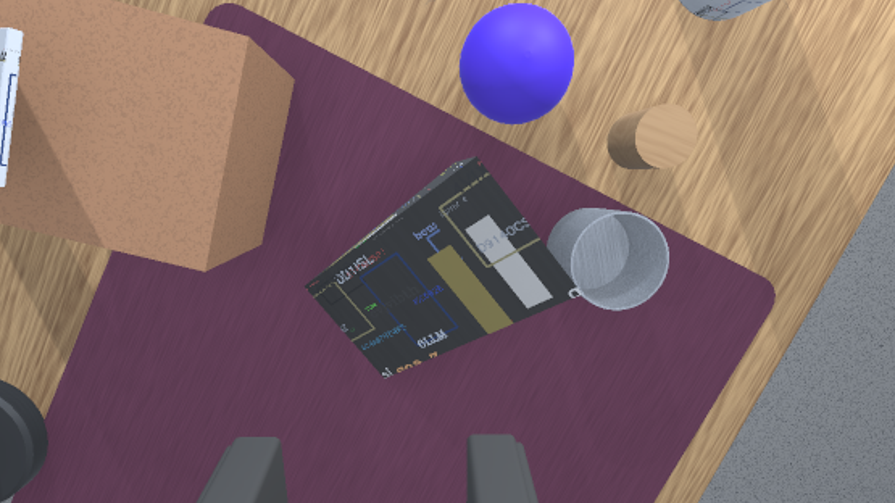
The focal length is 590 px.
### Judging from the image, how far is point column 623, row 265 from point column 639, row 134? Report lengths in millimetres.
about 94 millimeters

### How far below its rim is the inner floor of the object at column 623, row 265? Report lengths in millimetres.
about 57 millimeters

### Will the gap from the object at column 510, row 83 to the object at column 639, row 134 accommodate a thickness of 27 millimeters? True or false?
true

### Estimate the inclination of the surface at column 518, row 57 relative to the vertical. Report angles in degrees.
about 81°

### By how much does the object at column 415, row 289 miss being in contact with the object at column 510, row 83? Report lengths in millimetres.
about 31 millimeters

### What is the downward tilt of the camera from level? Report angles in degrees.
about 82°

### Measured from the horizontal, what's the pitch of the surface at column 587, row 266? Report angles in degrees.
about 0°

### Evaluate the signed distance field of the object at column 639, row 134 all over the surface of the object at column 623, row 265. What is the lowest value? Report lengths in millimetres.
about 30 millimeters

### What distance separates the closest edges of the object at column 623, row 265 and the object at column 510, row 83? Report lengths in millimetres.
about 65 millimeters

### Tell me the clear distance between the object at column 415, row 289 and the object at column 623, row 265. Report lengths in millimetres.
about 10 millimeters

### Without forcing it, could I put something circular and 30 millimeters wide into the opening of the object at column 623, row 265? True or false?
true

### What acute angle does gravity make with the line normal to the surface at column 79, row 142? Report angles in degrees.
about 0°

